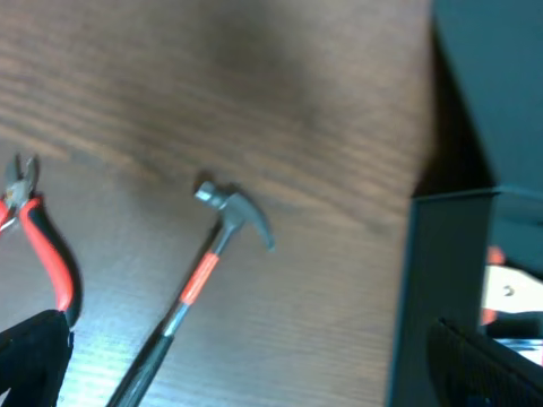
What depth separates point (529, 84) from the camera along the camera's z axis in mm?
309

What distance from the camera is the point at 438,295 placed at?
0.250m

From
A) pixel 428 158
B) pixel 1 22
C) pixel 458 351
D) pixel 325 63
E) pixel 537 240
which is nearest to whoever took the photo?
pixel 458 351

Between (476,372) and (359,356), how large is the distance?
22.3 centimetres

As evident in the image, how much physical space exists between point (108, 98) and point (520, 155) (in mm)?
278

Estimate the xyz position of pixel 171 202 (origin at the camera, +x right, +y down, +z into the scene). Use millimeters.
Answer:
(-69, 0, 250)

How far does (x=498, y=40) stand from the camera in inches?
13.17

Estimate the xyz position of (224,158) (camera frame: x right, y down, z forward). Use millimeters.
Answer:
(-34, -32, 262)

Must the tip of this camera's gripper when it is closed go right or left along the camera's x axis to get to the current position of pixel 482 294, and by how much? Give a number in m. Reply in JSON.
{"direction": "right", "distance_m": 0.128}

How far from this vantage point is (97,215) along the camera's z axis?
236mm

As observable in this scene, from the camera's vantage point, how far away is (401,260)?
11.82 inches

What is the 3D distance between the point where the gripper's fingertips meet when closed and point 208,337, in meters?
0.172

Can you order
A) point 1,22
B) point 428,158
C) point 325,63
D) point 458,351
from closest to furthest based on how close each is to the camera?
point 458,351 → point 1,22 → point 325,63 → point 428,158

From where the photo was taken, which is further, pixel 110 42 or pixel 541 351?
pixel 541 351

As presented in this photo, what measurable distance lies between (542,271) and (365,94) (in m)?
0.223

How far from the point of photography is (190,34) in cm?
26.0

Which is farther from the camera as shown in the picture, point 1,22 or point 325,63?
point 325,63

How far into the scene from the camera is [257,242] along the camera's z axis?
0.266 metres

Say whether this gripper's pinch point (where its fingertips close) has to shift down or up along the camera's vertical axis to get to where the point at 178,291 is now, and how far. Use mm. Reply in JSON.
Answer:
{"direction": "down", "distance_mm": 26}

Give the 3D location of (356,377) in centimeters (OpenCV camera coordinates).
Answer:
(6.5, 13.2, 28.2)

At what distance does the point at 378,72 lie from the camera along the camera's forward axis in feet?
0.995

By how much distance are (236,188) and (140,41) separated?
0.122 meters

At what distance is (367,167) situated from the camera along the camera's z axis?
0.295m

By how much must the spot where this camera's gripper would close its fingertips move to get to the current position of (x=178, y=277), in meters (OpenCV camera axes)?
(-0.058, 0.017, 0.153)

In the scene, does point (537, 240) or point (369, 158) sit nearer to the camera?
point (369, 158)

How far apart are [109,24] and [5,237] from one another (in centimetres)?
15.7
